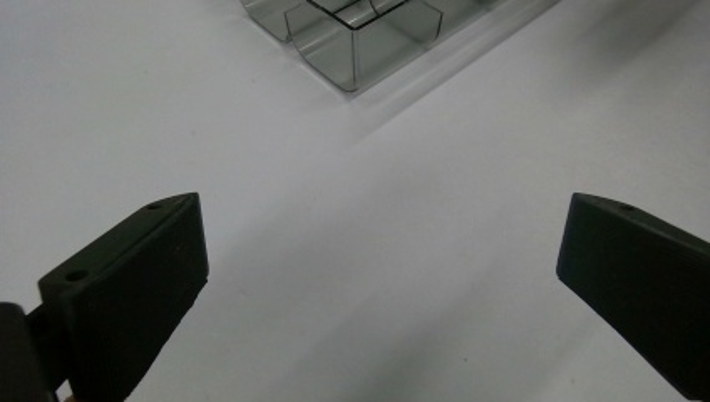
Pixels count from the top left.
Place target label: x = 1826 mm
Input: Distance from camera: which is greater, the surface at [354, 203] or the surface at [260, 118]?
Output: surface at [260, 118]
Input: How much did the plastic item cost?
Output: I can't tell from the photo.
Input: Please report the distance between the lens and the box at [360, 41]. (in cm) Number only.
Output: 16
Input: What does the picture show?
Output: Two black gripper fingers are above a plain white surface, with part of a clear greyish plastic object at the top.
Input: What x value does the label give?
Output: The label gives an x value of 1826 mm.
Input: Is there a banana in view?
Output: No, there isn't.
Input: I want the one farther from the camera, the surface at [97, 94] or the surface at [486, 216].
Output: surface at [97, 94]
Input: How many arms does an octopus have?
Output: An octopus has eight arms.
